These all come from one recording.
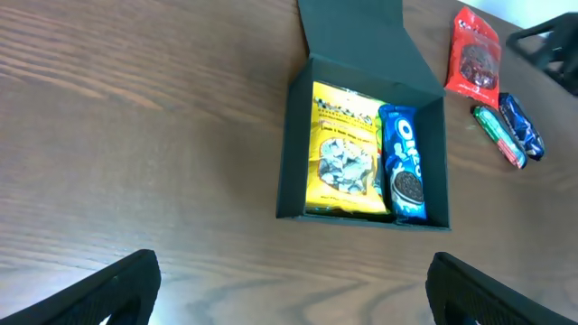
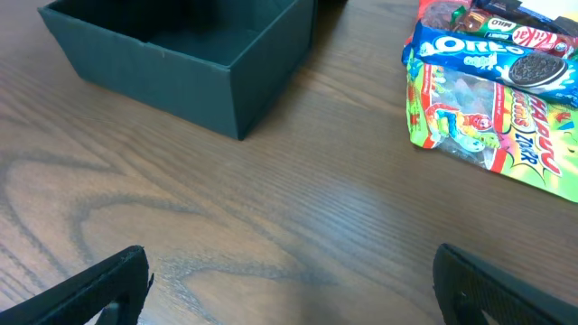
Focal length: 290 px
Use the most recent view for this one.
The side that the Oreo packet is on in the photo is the right.
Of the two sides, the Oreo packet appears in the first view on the right.
